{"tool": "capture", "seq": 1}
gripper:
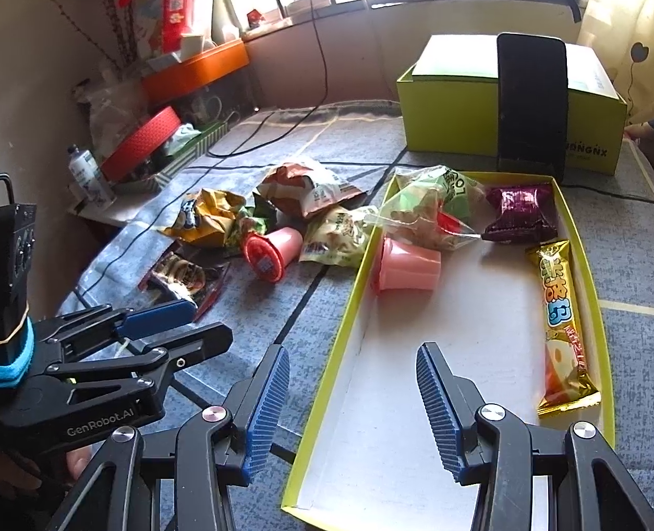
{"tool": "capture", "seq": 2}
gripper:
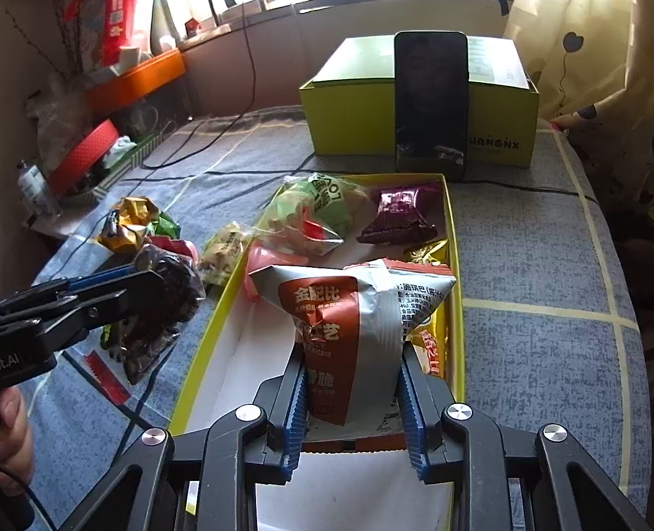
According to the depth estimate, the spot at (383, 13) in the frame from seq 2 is 45.3 cm from the camera.
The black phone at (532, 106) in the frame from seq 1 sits 24.8 cm from the camera.
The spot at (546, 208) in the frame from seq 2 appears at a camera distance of 24.9 cm.
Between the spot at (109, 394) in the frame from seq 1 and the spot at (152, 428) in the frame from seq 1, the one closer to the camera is the spot at (109, 394) in the frame from seq 1.
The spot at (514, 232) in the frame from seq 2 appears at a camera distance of 23.8 cm.
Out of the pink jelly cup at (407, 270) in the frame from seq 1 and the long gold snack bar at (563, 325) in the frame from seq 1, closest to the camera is the long gold snack bar.
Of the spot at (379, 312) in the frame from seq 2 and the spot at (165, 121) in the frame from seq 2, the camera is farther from the spot at (165, 121) in the frame from seq 2.
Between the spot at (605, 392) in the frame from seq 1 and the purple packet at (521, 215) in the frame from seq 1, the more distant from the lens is the purple packet at (521, 215) in the frame from seq 1.
